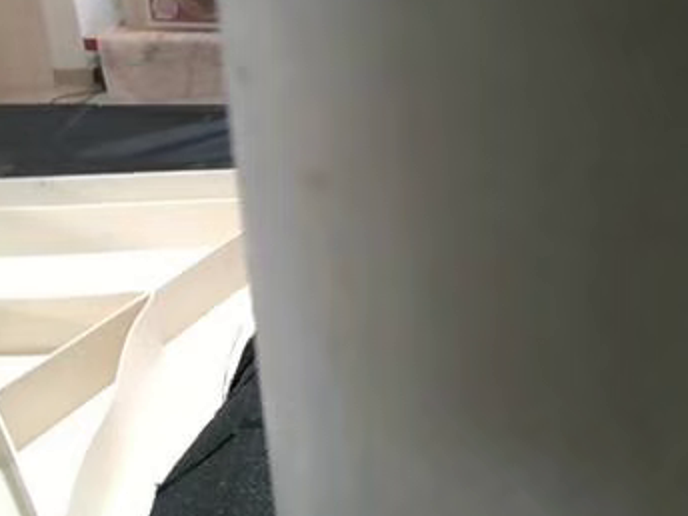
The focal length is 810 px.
How far is the surface at x=419, y=315 from where the picture was taken?
about 4.8 cm
Answer this for the image: the surface at x=41, y=407 closer to the camera than the surface at x=585, y=181? Write 1 for yes and 0 for no.
0
Estimate how far from the lens the leg at x=621, y=207 is.
about 4.2 cm
From the camera's point of view, is the surface at x=183, y=471 or the surface at x=21, y=327 farther away?
the surface at x=21, y=327
Need the closer of the surface at x=663, y=365 and the surface at x=101, y=307 to the camera.
the surface at x=663, y=365
Estimate, in the real 3D scene, the distance from the leg at x=621, y=207 to the surface at x=41, y=407.
about 36.7 cm
Quick check: how far is the surface at x=101, y=307 from the surface at x=419, y=315?
about 40.1 cm
